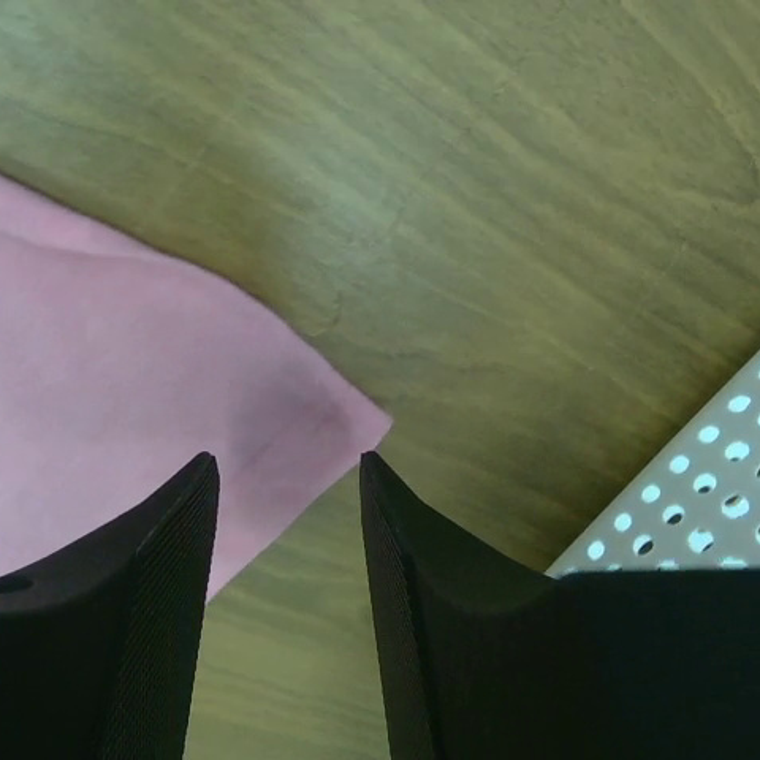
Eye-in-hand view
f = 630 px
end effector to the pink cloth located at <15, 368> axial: 1.6 centimetres
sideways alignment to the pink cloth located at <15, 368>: 6.3 centimetres to the left
